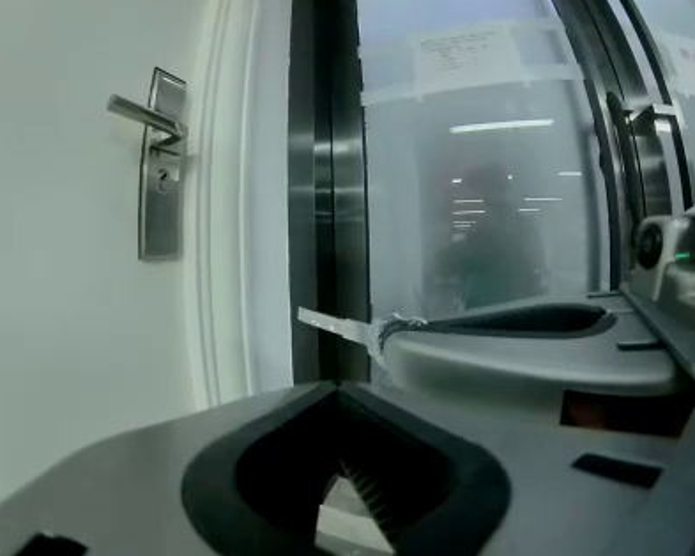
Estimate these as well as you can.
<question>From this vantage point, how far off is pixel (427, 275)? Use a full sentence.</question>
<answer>From the lens, pixel (427, 275) is about 27.5 inches away.</answer>
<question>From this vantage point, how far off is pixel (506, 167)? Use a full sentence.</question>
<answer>From the lens, pixel (506, 167) is about 23.2 inches away.</answer>
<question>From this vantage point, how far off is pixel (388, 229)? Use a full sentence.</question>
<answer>From the lens, pixel (388, 229) is about 28.4 inches away.</answer>
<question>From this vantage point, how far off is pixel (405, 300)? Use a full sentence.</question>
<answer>From the lens, pixel (405, 300) is about 28.7 inches away.</answer>
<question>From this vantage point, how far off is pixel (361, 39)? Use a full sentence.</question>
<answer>From the lens, pixel (361, 39) is about 26.3 inches away.</answer>
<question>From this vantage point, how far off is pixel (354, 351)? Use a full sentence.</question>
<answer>From the lens, pixel (354, 351) is about 31.0 inches away.</answer>
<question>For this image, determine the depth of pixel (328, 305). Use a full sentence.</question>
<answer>In camera coordinates, pixel (328, 305) has a depth of 29.0 inches.</answer>
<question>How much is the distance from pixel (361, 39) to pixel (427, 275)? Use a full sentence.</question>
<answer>The 3D distance between pixel (361, 39) and pixel (427, 275) comes to 30.6 inches.</answer>
